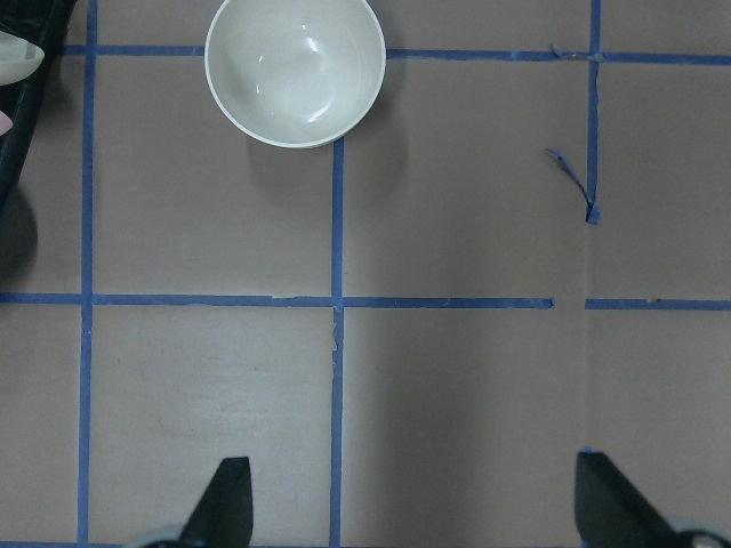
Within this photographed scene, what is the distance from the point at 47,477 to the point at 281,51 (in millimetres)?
460

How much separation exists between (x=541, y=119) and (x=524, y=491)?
35.6cm

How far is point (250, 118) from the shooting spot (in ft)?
1.53

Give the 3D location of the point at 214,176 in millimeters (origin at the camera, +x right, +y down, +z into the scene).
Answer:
(-147, -95, 504)

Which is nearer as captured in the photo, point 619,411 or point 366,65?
point 366,65

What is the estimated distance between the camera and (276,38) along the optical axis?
490 mm

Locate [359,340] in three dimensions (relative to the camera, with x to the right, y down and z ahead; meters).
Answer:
(-0.009, 0.062, 0.505)

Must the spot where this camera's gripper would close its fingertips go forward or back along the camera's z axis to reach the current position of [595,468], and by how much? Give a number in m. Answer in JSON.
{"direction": "back", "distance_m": 0.027}

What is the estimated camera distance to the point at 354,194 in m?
0.51

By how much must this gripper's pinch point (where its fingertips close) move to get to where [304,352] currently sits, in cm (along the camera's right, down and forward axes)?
(-7.4, 1.5, 34.5)

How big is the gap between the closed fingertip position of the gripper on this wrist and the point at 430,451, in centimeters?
36.5

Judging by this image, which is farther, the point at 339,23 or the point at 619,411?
the point at 619,411

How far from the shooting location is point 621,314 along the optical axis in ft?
1.66

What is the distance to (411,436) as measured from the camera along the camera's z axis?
1.658 feet

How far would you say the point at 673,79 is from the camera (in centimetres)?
50.6

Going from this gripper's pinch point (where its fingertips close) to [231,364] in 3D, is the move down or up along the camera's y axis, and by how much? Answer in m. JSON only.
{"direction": "down", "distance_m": 0.027}

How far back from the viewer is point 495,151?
19.90 inches

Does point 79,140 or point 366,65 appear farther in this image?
point 79,140

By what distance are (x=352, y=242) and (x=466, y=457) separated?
0.762 ft

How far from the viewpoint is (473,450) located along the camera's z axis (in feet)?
1.66

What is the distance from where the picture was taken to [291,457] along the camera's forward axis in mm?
505

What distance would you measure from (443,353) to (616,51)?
33.3 centimetres

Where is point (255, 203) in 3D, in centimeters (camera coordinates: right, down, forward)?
(-10.8, -6.9, 50.4)

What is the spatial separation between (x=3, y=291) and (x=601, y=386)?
0.58 m

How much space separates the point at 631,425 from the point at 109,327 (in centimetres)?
50.7
